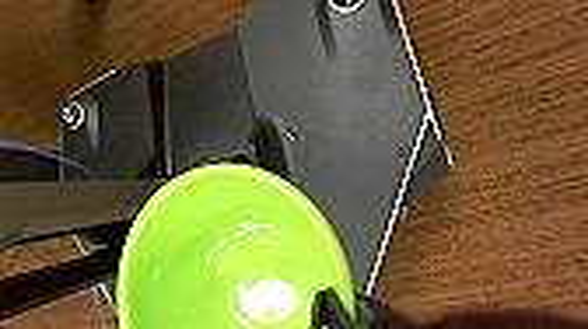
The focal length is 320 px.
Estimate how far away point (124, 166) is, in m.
0.552
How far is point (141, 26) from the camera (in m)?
0.886
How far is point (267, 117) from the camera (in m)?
0.455
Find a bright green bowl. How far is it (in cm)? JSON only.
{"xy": [232, 253], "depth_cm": 17.3}
